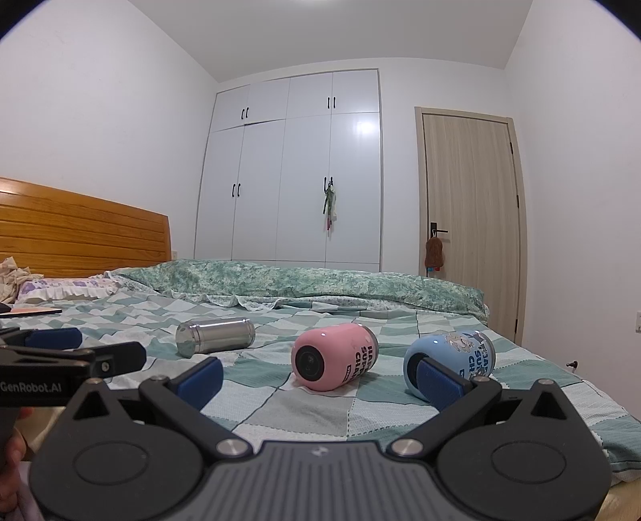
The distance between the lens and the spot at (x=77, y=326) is 55 centimeters.
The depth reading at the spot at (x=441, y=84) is 208 centimeters.
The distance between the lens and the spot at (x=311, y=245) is 239 centimeters.
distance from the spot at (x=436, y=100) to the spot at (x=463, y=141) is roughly 47 centimeters
